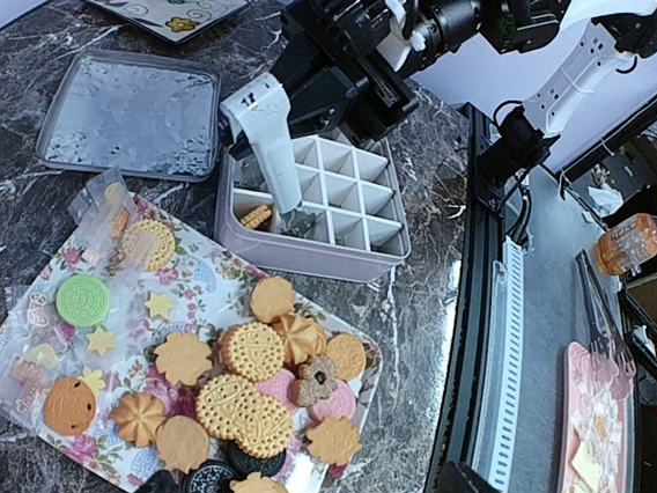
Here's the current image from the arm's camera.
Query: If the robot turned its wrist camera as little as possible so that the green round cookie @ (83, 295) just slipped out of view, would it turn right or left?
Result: right
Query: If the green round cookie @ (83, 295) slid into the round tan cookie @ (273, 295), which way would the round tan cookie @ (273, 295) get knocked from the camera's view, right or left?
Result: right
